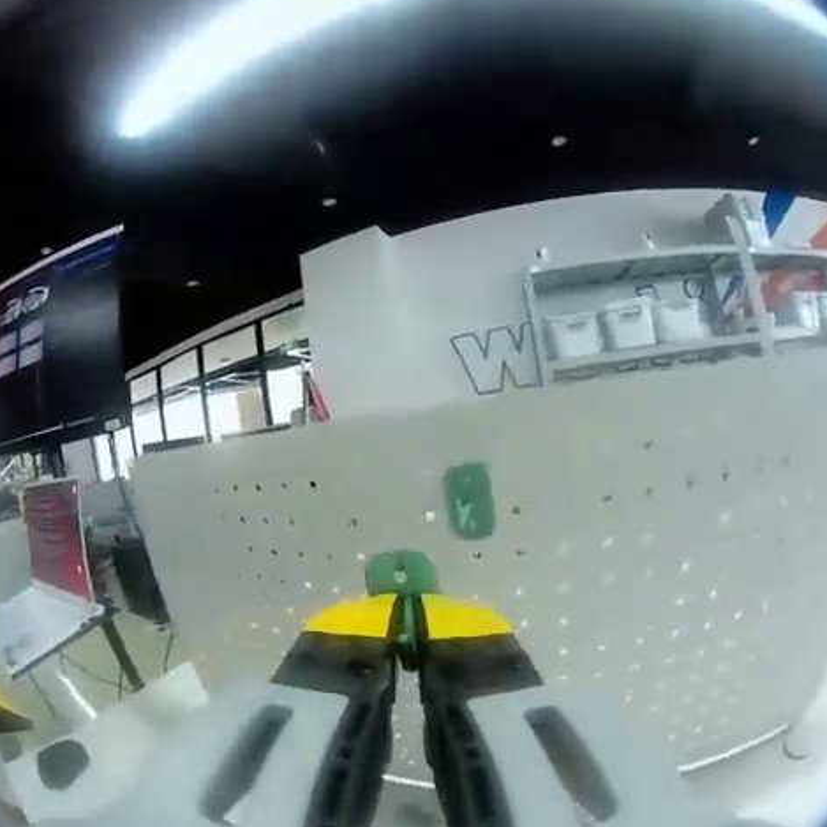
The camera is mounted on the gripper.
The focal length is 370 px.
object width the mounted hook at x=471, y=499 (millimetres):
27
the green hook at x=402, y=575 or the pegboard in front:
green hook
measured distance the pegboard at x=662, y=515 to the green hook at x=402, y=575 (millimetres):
151
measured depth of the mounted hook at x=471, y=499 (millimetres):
205
